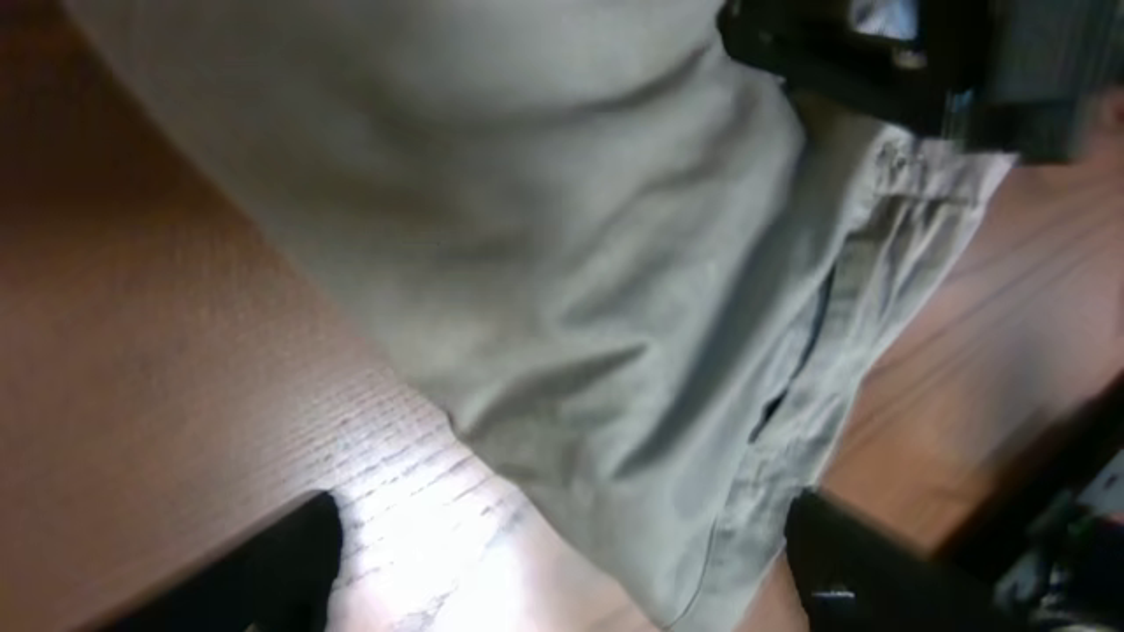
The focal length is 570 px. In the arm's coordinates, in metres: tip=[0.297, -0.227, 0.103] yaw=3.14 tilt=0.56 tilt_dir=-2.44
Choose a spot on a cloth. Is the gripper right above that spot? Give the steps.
Cloth: pixel (555, 192)
Going straight down, the gripper lands at: (421, 384)
Offset right in the image ≈ 0.047 m
Offset up in the image ≈ 0.067 m
Image right, in the arm's axes = (cos(yaw), sin(yaw)) = (cos(3.14), sin(3.14)) = (-1.000, 0.002)
Image up, in the arm's axes = (-sin(yaw), cos(yaw)) = (-0.002, -1.000)
Move = offset right · image right + offset up · image up = 0.047 · (-1.000, 0.002) + 0.067 · (-0.002, -1.000) = (-0.047, -0.067) m
Goal = tip + move = (0.297, -0.227) + (-0.047, -0.067) = (0.250, -0.294) m
Length of the move = √((-0.047)² + (-0.067)²) = 0.082 m
Lined up (within 0.02 m)? 0.082 ≥ 0.02, so no
